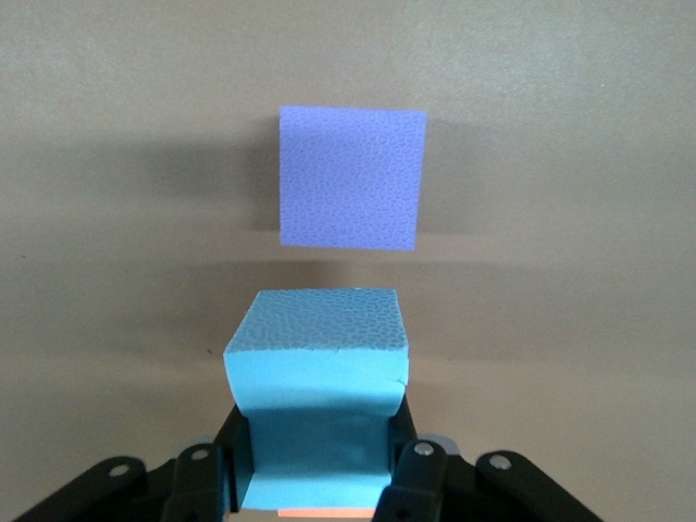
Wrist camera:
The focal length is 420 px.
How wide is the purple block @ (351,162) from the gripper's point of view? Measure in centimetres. I'd estimate 5.9 centimetres.
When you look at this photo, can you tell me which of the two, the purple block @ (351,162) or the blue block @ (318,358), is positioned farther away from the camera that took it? The purple block.
